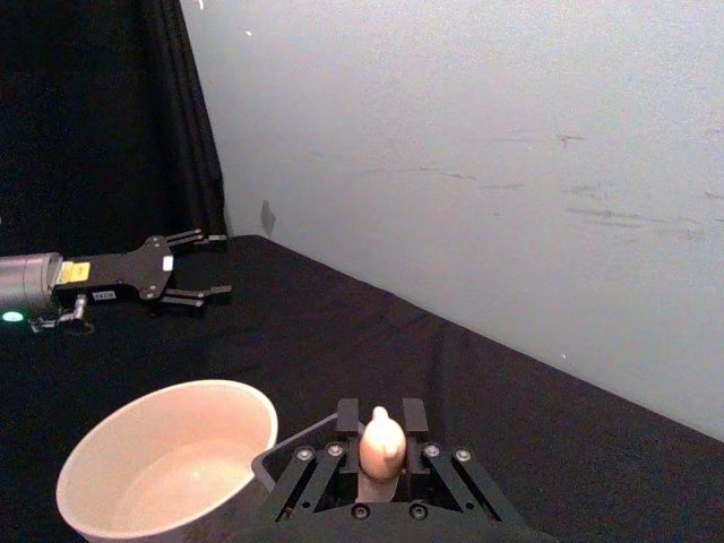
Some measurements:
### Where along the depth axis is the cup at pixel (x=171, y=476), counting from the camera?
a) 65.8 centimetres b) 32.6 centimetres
b)

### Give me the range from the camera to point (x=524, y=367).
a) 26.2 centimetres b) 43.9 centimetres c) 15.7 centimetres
b)

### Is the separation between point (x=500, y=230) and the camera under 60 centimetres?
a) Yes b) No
a)

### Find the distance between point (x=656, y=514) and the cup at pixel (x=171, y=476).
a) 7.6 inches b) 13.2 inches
b)

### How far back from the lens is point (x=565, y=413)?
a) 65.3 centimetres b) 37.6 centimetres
b)

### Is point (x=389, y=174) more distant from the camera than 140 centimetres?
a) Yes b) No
b)

